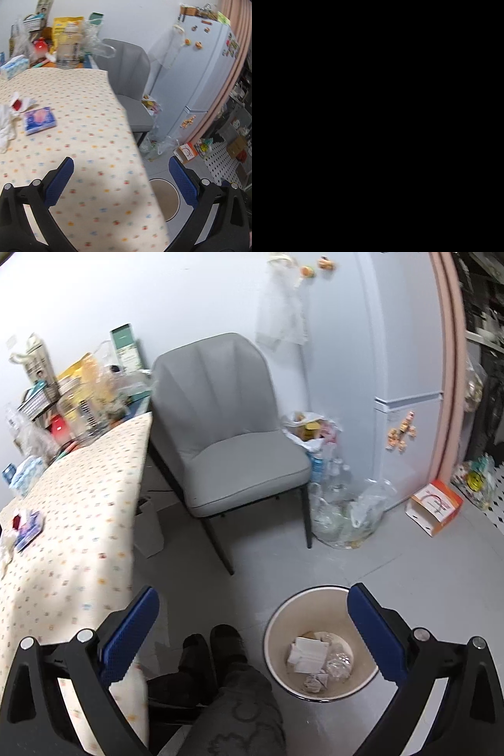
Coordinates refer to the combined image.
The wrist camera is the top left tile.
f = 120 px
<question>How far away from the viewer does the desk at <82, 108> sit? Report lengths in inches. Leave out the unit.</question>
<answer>11.5</answer>
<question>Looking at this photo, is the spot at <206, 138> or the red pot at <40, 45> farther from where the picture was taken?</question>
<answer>spot at <206, 138></answer>
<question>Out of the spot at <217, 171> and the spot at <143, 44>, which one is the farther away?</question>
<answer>spot at <217, 171></answer>
